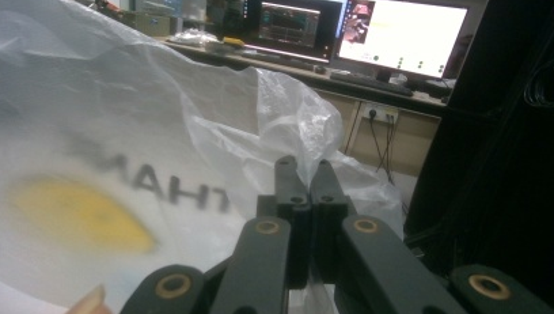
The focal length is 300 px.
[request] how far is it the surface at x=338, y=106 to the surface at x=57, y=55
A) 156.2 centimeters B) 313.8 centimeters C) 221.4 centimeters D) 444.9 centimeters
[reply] A) 156.2 centimeters
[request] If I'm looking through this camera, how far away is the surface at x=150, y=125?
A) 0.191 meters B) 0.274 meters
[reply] A) 0.191 meters
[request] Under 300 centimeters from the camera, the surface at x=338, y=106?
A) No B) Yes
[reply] B) Yes
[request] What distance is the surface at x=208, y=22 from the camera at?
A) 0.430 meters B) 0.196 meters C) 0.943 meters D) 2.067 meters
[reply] D) 2.067 meters
